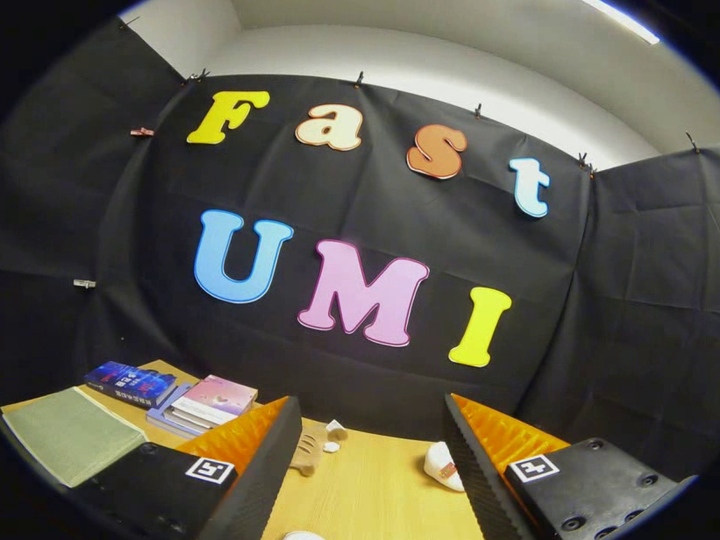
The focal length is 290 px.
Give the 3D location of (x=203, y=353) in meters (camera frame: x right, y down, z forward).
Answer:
(-0.575, 0.340, 0.900)

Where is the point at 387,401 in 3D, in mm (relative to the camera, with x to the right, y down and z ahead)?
(87, 510, 875)

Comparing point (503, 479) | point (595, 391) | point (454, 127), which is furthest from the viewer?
point (454, 127)

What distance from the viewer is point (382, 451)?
64.2 cm

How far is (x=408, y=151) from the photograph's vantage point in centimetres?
96.9

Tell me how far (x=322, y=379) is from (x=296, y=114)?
1141 millimetres

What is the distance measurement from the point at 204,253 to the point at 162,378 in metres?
0.51

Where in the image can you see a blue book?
(131, 382)

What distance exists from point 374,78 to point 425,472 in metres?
1.69

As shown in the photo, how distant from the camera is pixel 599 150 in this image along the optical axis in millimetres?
1118

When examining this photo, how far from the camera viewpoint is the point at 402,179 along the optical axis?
3.122 feet

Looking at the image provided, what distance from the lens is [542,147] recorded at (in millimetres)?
1050

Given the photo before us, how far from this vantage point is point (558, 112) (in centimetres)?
112.0

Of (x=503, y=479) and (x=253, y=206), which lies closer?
(x=503, y=479)

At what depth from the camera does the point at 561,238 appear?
993mm

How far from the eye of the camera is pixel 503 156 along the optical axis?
3.327 feet

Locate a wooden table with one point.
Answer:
[379,500]

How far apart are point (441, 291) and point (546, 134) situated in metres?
1.15

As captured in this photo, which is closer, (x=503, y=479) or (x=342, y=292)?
(x=503, y=479)
